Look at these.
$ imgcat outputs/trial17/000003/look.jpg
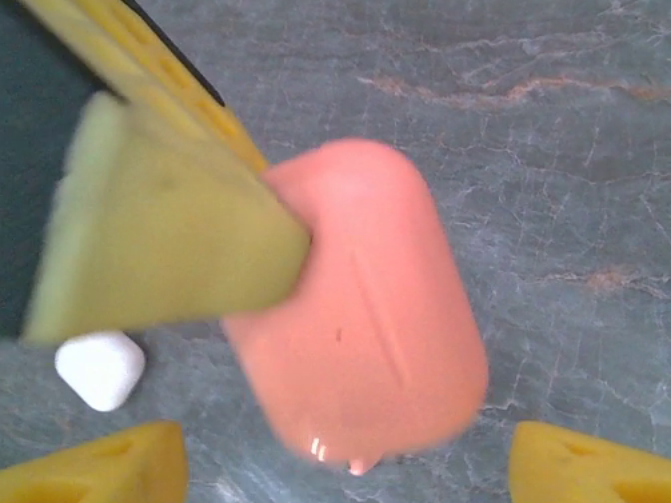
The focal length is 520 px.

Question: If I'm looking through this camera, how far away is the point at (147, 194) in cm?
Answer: 6.6 cm

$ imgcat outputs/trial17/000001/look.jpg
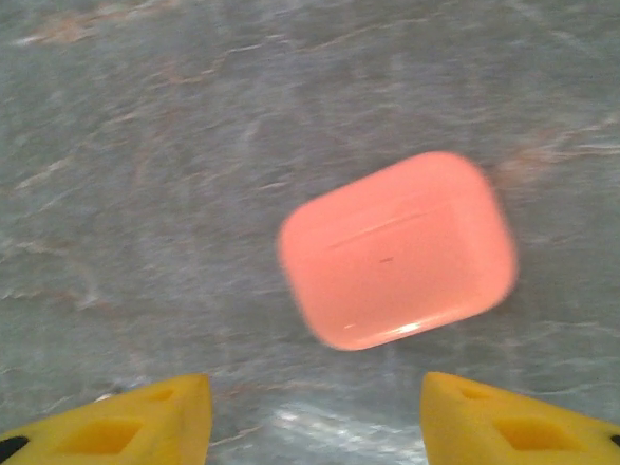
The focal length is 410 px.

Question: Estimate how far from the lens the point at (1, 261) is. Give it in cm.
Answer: 17.2 cm

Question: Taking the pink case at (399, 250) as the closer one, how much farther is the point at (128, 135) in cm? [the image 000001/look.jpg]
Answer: 4.4 cm

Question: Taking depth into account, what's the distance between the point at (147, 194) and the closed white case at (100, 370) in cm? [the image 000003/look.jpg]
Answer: 28.5 cm

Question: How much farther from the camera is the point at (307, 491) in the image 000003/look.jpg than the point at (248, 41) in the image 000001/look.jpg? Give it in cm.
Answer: 13.2 cm

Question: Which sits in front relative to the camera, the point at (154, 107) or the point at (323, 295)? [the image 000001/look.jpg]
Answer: the point at (323, 295)

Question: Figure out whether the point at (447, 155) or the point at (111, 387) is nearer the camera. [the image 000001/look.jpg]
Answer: the point at (447, 155)

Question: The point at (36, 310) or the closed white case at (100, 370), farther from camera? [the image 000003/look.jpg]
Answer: the closed white case at (100, 370)

